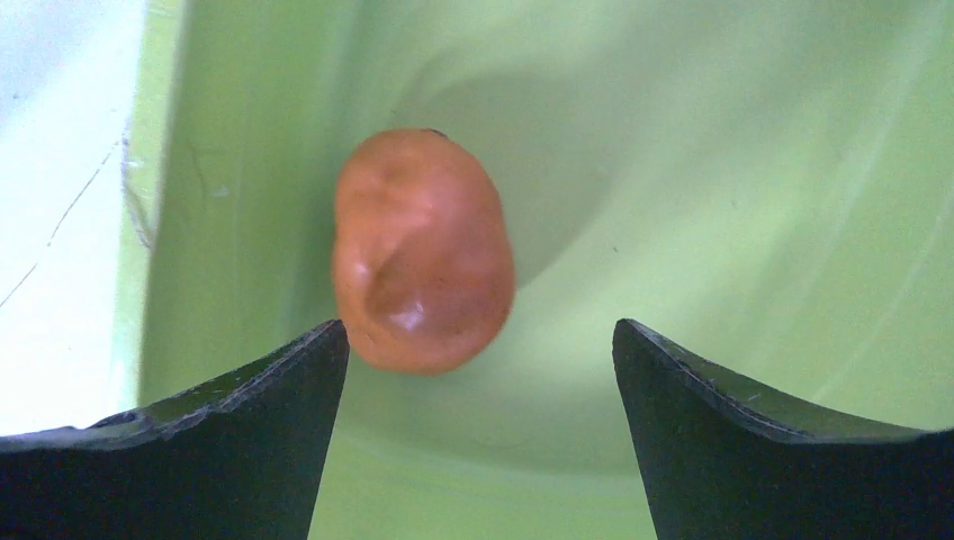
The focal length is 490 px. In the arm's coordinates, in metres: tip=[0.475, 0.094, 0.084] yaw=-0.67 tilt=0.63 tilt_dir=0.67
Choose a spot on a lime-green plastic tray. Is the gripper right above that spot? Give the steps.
Lime-green plastic tray: pixel (732, 169)
Going straight down, the gripper lands at: (472, 312)
Offset right in the picture ≈ 0.125 m
Offset up in the picture ≈ 0.043 m
Picture right, in the arm's axes = (cos(yaw), sin(yaw)) = (cos(-0.67), sin(-0.67)) = (0.784, -0.621)
Picture up, in the arm's axes = (-sin(yaw), cos(yaw)) = (0.621, 0.784)
Move = offset right × picture right + offset up × picture up = 0.125 × (0.784, -0.621) + 0.043 × (0.621, 0.784) = (0.125, -0.044) m
New position = tip + move = (0.475, 0.094) + (0.125, -0.044) = (0.600, 0.050) m
Length of the move = √(0.125² + (-0.044)²) = 0.133 m
Lined up (within 0.02 m)? 0.133 ≥ 0.02, so no
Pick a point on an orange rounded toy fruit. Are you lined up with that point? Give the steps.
Orange rounded toy fruit: pixel (422, 264)
Going straight down, the gripper lands at: (472, 312)
Offset right in the picture ≈ -0.016 m
Offset up in the picture ≈ 0.018 m
Picture right, in the arm's axes = (cos(yaw), sin(yaw)) = (cos(-0.67), sin(-0.67)) = (0.784, -0.621)
Picture up, in the arm's axes = (-sin(yaw), cos(yaw)) = (0.621, 0.784)
Move = offset right × picture right + offset up × picture up = -0.016 × (0.784, -0.621) + 0.018 × (0.621, 0.784) = (-0.001, 0.024) m
New position = tip + move = (0.475, 0.094) + (-0.001, 0.024) = (0.474, 0.118) m
Length of the move = √((-0.001)² + 0.024²) = 0.024 m
Lined up (within 0.02 m)? 0.024 ≥ 0.02, so no
